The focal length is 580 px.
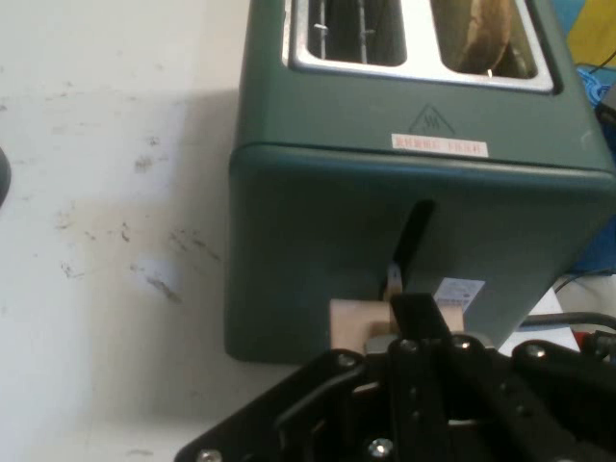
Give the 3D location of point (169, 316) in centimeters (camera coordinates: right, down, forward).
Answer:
(-7.4, 4.6, 31.1)

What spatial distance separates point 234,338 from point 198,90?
0.712ft

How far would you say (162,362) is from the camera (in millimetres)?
295

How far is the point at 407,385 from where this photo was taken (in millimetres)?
118

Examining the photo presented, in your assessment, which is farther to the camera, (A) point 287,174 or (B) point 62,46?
(B) point 62,46

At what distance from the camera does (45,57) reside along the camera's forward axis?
1.396 feet

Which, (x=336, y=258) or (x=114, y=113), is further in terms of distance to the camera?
(x=114, y=113)

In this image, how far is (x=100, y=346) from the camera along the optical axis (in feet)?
0.975

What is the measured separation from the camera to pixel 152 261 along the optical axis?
13.02 inches

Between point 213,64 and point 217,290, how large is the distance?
20.0cm

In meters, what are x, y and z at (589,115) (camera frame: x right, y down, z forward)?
(0.096, -0.039, 0.201)

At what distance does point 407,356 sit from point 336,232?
0.077 m

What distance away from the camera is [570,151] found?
18.9cm

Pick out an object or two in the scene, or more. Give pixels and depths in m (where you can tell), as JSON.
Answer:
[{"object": "lever", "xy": [355, 325]}, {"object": "toast", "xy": [486, 35], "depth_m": 0.212}]

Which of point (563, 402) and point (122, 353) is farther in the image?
point (122, 353)

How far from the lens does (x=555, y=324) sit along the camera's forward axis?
1.096ft

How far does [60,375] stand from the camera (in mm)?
286

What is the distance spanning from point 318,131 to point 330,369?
8.0 centimetres
